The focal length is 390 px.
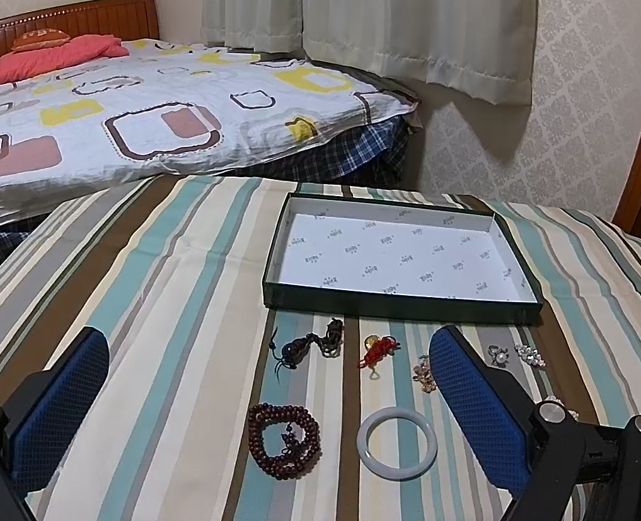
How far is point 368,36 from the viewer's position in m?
1.07

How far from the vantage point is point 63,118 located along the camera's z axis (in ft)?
2.53

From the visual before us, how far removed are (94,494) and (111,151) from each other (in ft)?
2.18

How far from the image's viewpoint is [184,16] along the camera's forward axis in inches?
80.42

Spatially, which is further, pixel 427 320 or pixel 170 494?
pixel 427 320

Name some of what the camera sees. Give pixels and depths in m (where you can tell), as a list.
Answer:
- dark pendant (293, 354): 0.363 m
- red knot charm (379, 352): 0.377 m
- bed (119, 118): 0.781 m
- dark red bead bracelet (284, 440)
- white jade bangle (398, 444)
- round table (157, 295): 0.417 m

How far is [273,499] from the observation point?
0.25 m

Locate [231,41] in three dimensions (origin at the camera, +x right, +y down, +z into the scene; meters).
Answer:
(-0.379, -0.980, 1.505)

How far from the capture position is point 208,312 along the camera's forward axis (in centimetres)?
40.7

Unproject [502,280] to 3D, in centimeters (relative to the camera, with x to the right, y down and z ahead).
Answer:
(25.0, 3.2, 48.9)

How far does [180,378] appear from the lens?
334 millimetres

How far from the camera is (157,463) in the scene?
0.26 m

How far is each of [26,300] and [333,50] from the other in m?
1.23

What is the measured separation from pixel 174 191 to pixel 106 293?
0.897ft

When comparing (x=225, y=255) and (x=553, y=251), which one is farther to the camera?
(x=553, y=251)

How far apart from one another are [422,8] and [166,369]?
1125 millimetres

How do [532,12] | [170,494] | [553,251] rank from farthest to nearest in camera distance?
[532,12]
[553,251]
[170,494]

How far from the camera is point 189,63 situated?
55.55 inches
